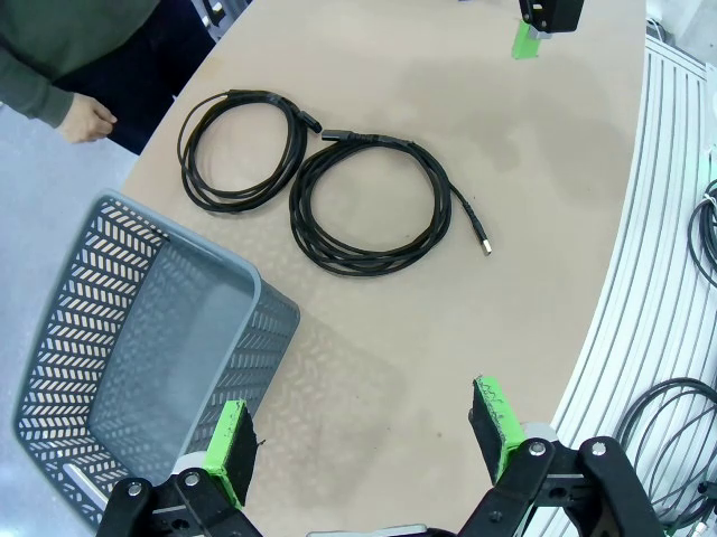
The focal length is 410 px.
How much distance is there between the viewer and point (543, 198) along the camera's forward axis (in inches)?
15.90

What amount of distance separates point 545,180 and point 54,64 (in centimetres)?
74.3

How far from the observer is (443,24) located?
1.556 ft

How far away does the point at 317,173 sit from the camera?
432 millimetres

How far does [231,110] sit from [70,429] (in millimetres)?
457

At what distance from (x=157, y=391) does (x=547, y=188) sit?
1.643 feet

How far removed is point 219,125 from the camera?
476 millimetres

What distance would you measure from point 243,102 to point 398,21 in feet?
0.787

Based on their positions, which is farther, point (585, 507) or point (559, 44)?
point (559, 44)

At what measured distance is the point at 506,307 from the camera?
0.383 meters

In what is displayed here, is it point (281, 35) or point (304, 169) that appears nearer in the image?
point (304, 169)

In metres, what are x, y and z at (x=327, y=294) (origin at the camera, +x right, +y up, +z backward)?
(-0.024, -0.018, -0.404)

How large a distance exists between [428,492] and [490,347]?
15.5 centimetres

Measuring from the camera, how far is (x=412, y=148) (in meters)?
0.417

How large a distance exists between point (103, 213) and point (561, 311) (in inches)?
19.15

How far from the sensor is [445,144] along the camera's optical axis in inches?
16.88

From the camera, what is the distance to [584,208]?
0.397 m

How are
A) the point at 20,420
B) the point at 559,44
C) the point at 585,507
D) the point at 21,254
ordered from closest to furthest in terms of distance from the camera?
1. the point at 585,507
2. the point at 20,420
3. the point at 559,44
4. the point at 21,254

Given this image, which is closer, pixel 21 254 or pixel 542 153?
pixel 542 153

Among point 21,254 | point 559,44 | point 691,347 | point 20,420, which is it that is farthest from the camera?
point 21,254

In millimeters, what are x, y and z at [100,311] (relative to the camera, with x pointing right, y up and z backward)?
(-293, -40, -411)

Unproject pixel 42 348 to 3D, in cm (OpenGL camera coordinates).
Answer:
(-33.3, -7.7, -34.3)

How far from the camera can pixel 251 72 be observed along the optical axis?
1.580 feet
